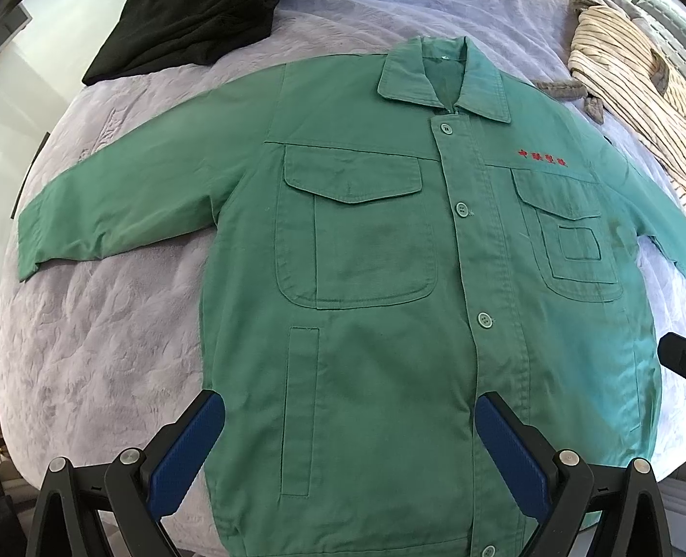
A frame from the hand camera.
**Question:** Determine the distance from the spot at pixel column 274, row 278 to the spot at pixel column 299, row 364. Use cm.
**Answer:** Around 7.2 centimetres.

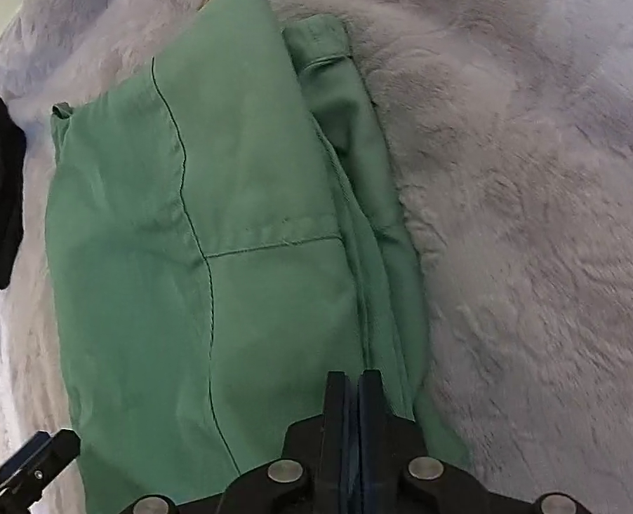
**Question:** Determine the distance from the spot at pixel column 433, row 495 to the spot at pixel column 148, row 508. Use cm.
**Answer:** Around 5.2 centimetres.

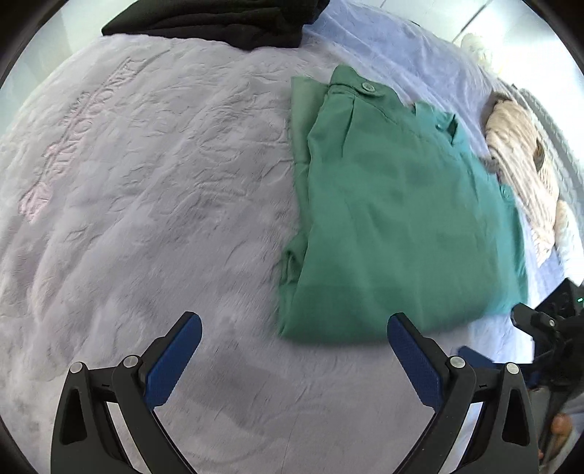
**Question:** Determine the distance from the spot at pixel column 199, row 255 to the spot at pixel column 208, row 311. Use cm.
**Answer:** Around 4.6 centimetres.

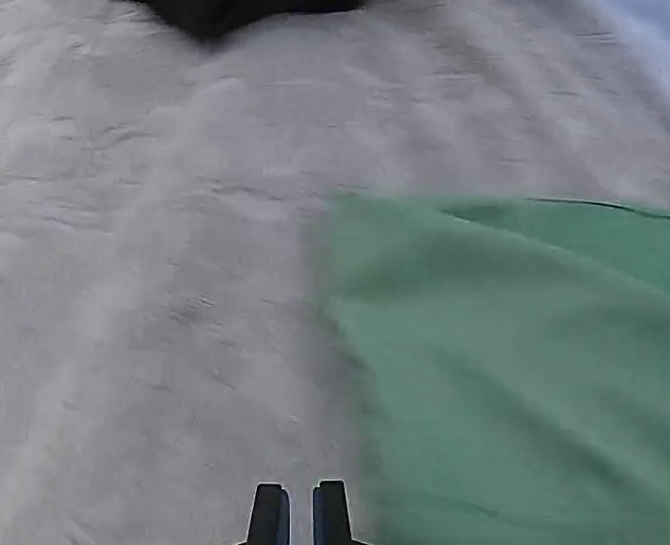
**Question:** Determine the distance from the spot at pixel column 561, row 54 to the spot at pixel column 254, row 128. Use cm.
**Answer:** Around 23.2 centimetres.

